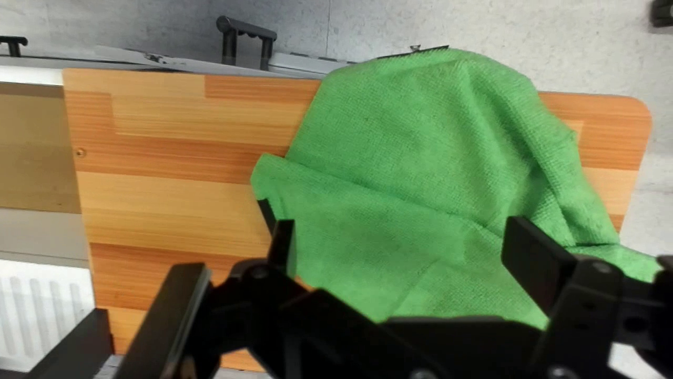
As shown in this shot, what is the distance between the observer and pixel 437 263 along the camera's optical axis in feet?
0.923

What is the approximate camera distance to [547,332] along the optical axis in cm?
8.0

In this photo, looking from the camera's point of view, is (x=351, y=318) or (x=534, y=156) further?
(x=534, y=156)

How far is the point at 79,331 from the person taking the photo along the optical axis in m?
0.331

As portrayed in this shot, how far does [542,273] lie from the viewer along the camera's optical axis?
0.132 metres

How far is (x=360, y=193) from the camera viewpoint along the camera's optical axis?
283 mm

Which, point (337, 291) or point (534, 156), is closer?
point (534, 156)

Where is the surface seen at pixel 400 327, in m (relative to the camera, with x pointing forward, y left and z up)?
(0.092, -0.015, -0.033)

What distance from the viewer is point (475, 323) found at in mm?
95

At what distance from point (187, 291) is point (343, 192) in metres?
0.188

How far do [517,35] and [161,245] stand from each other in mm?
792

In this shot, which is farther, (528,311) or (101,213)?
(101,213)

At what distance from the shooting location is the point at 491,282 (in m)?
0.274

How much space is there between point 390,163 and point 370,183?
0.021 metres

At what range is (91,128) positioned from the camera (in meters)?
0.301

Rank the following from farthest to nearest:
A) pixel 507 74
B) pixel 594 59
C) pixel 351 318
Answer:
pixel 594 59 > pixel 507 74 > pixel 351 318

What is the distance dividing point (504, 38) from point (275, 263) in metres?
0.844

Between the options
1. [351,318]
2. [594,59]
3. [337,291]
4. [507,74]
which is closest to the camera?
[351,318]

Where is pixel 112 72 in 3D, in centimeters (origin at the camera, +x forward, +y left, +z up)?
(28.8, 16.8, 8.8)

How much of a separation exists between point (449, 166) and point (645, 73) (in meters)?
0.783

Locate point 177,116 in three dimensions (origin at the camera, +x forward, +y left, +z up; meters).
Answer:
(0.293, 0.121, 0.057)

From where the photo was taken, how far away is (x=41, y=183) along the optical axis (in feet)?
1.351

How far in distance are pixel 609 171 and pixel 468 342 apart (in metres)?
0.245
